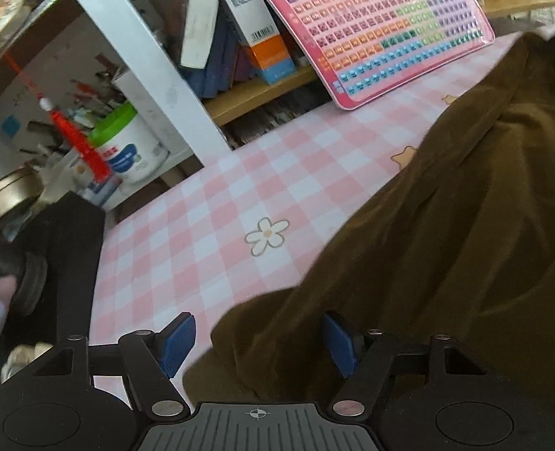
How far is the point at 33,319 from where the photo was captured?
9.69 inches

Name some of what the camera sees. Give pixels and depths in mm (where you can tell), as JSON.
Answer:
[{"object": "shelf", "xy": [258, 94], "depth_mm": 353}, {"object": "pink checked tablecloth", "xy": [192, 247], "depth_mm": 283}, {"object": "brown garment", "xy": [445, 222]}, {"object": "pink learning board", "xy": [366, 23], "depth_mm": 294}]

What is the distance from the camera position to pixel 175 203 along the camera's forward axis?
13.57 inches

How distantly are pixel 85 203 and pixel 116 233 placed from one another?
76 millimetres

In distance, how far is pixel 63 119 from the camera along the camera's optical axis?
29.6 centimetres

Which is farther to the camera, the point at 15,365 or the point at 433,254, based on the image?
the point at 15,365

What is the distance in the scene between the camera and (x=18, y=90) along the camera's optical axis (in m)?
0.430

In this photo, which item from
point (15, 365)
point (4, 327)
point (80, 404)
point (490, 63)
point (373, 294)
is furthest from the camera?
point (490, 63)

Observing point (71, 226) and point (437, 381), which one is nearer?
point (437, 381)

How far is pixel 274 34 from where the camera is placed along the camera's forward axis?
1.020ft

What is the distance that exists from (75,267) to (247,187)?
0.220m

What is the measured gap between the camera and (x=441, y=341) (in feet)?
0.285

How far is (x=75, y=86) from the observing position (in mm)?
422

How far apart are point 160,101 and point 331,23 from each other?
0.209 metres

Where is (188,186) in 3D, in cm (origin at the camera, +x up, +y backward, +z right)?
(4.6, -35.5, -10.4)

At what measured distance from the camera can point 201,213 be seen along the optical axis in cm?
31.1

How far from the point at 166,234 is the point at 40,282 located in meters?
0.160

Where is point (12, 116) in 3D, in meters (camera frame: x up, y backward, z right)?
(0.250, -0.455, -0.567)
